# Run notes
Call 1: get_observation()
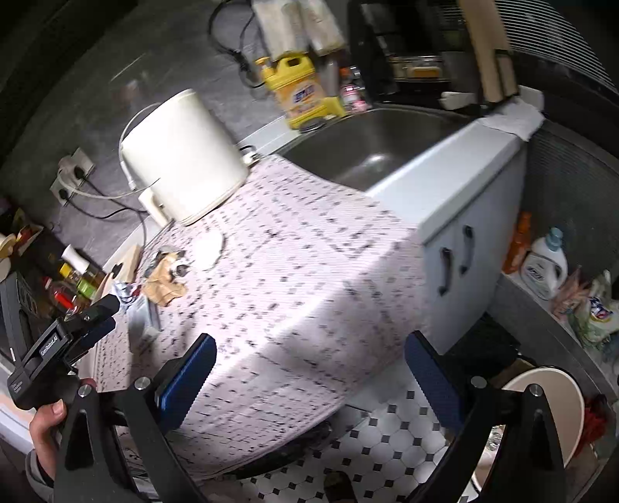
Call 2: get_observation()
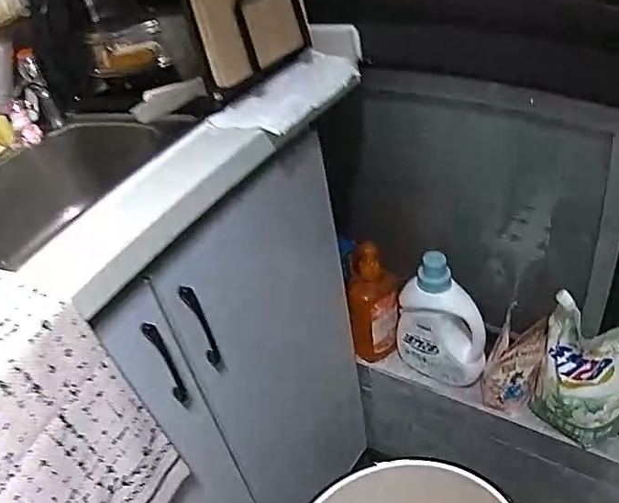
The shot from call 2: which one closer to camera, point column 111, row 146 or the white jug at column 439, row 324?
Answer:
point column 111, row 146
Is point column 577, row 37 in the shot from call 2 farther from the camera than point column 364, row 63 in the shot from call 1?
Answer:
Yes
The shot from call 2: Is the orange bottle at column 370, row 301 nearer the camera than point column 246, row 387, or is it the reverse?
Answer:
point column 246, row 387
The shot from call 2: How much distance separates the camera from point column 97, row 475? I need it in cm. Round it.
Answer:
52
